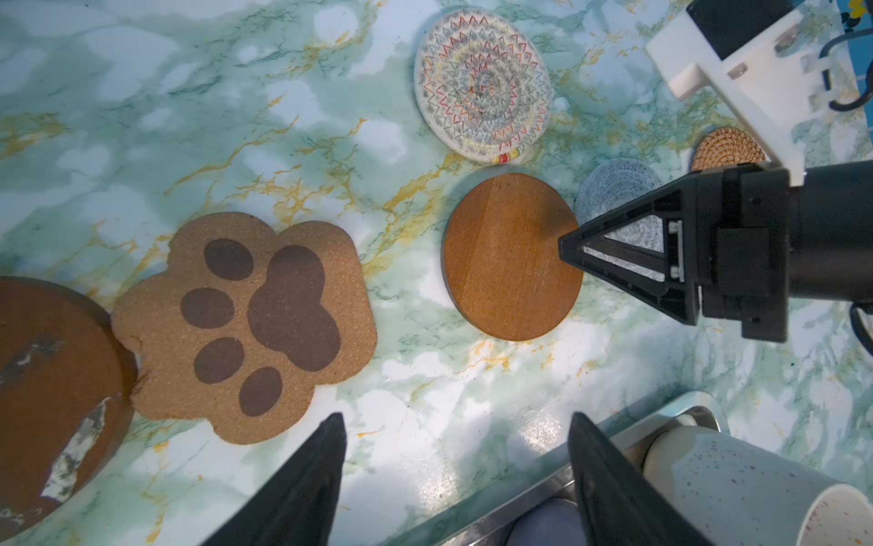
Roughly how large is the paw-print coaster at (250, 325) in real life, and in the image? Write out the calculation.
Physical size ≈ 12.1 cm
Edges: (215, 214), (271, 437)
Size in pixels = sqrt((271 - 215)^2 + (437 - 214)^2) = 230 px
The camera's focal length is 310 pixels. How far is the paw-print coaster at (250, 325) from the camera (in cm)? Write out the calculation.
Distance = focal length * physical size / size in pixels = 310 * 12.1 / 230 = 16.3 cm
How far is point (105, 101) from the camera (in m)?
0.16
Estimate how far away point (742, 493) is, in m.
0.18
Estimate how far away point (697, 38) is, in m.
0.14
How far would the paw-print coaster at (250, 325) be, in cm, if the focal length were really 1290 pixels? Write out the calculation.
Distance = focal length * physical size / size in pixels = 1290 * 12.1 / 230 = 67.9 cm
